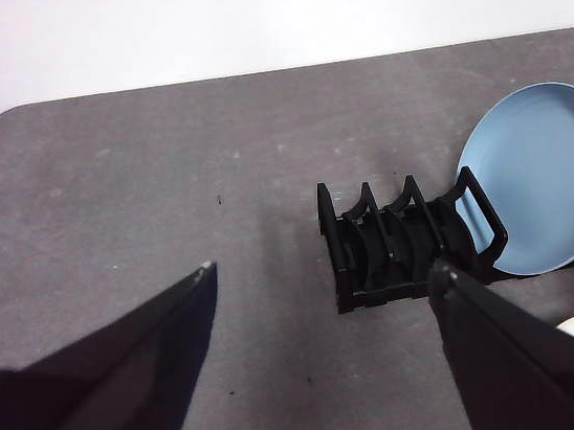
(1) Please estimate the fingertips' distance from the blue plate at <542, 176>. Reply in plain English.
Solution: The fingertips are 435 mm from the blue plate at <542, 176>.
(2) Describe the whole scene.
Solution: A dark grey, slightly speckled surface fills most of the view, with a white area beyond its far edge. To the right of the middle is a black rack with upright dividers, with a light blue plate next to it and part of a white object at the right edge. Two dark, blurry gripper fingers reach in from the bottom corners.
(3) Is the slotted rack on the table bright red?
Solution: No, the slotted rack is black.
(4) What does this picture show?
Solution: A black slotted rack and a light blue plate sit on a dark grey surface, with the dark fingers of a gripper at the bottom of the view.
